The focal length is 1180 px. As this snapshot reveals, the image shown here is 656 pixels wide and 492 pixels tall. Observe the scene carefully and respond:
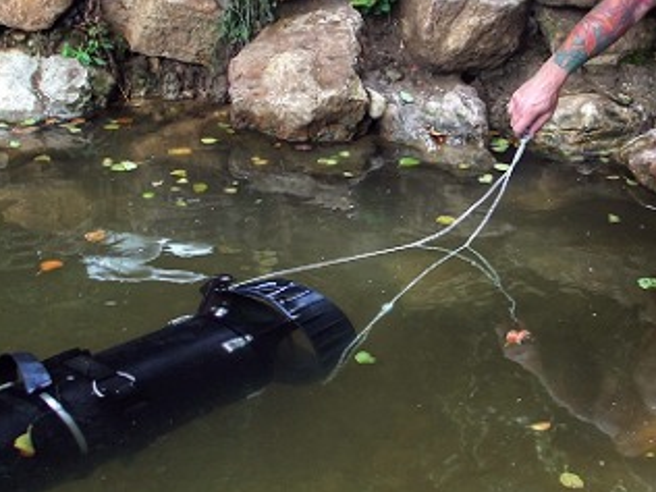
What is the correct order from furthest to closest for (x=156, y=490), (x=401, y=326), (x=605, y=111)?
(x=605, y=111)
(x=401, y=326)
(x=156, y=490)

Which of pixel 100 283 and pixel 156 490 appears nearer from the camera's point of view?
pixel 156 490

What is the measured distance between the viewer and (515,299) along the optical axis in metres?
3.82

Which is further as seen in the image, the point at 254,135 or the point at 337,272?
the point at 254,135

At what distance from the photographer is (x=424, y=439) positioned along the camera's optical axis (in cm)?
318

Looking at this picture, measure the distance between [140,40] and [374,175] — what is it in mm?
1430

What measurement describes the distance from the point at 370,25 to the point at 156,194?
4.42 ft

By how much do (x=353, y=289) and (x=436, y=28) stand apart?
1668 mm

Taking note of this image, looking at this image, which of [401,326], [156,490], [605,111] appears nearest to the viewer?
[156,490]

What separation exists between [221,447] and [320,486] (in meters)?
0.31

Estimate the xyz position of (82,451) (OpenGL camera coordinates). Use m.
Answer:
(-0.58, -0.49, -3.00)

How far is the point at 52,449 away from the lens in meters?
2.96

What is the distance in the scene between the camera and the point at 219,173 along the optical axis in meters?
4.86

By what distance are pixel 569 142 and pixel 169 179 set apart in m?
1.64

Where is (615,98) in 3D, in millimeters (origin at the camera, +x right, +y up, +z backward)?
(1222, 626, -4899)

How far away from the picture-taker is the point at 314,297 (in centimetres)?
346

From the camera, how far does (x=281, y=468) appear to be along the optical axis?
3097mm

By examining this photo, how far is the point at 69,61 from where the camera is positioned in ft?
18.2

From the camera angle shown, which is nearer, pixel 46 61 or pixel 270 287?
pixel 270 287

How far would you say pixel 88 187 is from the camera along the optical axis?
4820 mm

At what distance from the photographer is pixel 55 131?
5.38m

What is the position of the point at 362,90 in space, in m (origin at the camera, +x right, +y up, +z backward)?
(0.15, 0.67, -5.07)

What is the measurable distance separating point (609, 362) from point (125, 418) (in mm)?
1395
